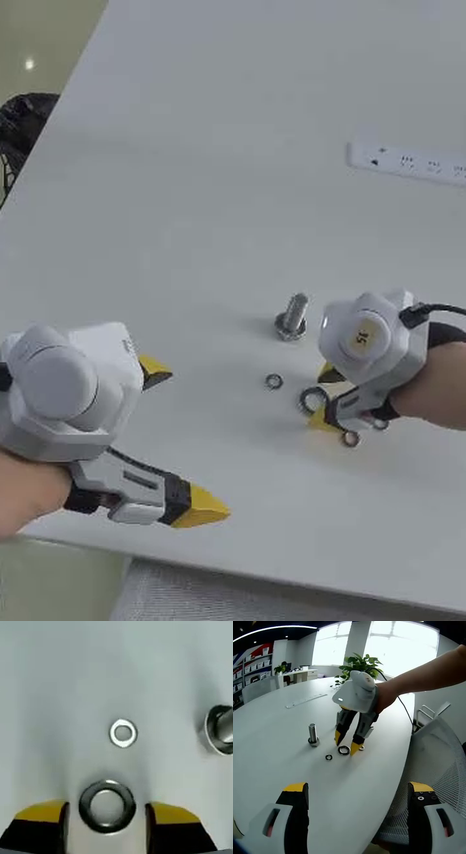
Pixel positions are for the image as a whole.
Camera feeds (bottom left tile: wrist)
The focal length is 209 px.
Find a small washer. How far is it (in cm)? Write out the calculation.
Location: (121, 734)
Opposite edges: (112, 723), (133, 743)
Apparent size = sqrt((133 - 112)**2 + (743 - 723)**2) = 29 px
Actual size ~ 1.9 cm
Depth = focal length * actual size / apparent size = 209 * 1.9 / 29 = 13.7 cm
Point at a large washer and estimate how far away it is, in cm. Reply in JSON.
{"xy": [106, 806], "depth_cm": 12.1}
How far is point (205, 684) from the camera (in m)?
0.15
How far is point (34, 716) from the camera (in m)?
0.14
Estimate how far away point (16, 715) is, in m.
0.14
